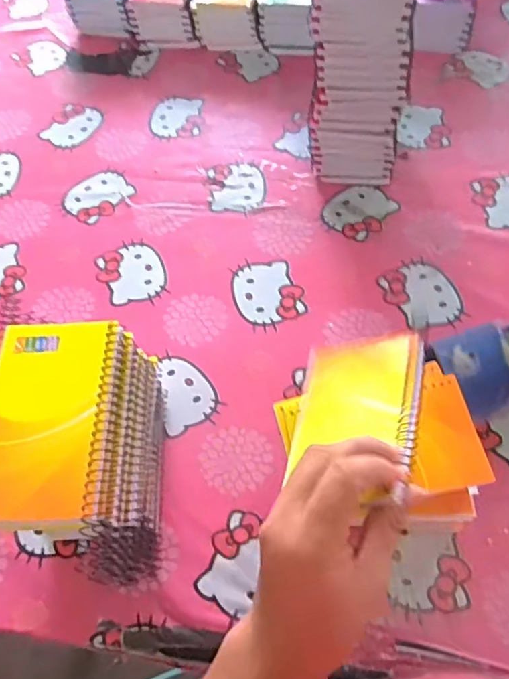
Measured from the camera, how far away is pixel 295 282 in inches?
22.74

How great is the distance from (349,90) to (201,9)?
0.343m

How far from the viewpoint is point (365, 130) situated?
571 millimetres

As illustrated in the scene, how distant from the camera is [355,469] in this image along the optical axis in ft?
0.842

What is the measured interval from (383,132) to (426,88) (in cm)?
20.4

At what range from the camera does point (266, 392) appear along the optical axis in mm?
519

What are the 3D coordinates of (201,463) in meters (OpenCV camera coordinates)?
(-0.048, 0.113, 0.495)

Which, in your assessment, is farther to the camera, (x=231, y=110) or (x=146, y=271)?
(x=231, y=110)

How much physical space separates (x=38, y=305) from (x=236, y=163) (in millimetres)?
296

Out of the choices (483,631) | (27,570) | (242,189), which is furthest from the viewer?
(242,189)

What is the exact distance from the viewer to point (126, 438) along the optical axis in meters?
0.377

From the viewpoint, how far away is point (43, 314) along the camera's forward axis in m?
0.582

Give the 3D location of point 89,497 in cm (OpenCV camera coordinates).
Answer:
(-9.8, 9.3, 32.1)

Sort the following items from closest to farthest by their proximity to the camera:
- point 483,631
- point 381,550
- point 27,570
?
point 381,550
point 483,631
point 27,570

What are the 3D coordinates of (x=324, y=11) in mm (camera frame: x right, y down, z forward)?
(66, -309, 482)

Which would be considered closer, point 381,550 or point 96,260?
point 381,550

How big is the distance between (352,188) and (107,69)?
16.88 inches

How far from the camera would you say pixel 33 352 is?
0.365 meters

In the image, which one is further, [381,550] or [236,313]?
[236,313]

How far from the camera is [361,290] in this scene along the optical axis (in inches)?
22.27

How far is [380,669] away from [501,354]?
0.268 metres

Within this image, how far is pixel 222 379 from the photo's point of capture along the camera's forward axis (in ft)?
1.749

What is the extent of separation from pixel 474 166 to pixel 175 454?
48.9 cm
